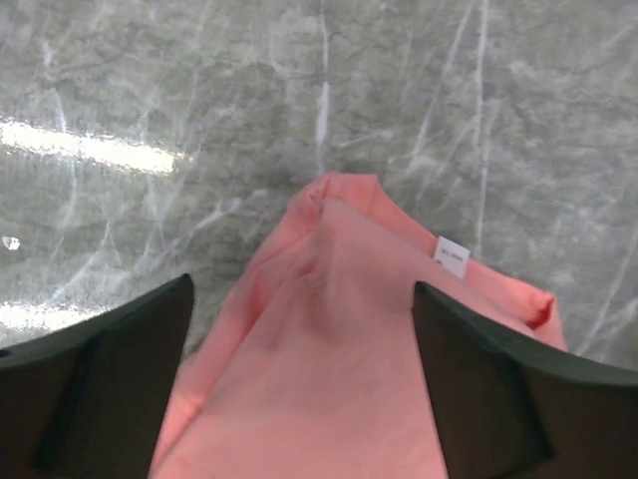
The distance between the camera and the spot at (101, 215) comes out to 190 mm.
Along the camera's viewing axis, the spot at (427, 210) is 237 mm out.
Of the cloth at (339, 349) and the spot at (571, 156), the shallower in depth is the cloth at (339, 349).
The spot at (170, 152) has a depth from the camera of 194 mm.
